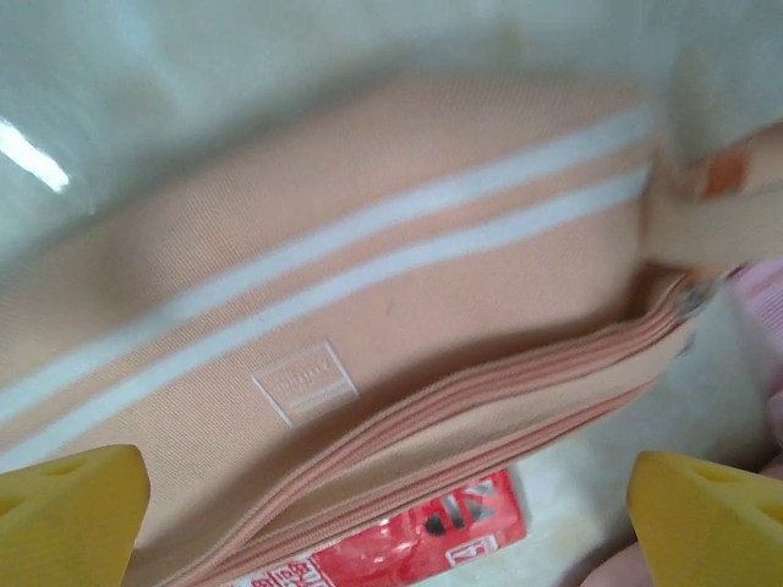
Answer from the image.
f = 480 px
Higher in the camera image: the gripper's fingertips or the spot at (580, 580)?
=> The gripper's fingertips are higher in the camera image.
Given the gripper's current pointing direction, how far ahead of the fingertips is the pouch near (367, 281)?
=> Looks like 4.2 cm.
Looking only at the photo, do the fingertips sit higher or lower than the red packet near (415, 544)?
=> In the photo, the fingertips appear higher than the red packet near (415, 544).
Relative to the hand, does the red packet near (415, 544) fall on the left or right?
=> Right, I think.
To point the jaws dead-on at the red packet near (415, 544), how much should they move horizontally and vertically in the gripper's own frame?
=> It's 1.2 cm right and 11.1 cm down in the gripper's frame.
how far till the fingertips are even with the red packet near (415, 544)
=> 6.7 cm forward.
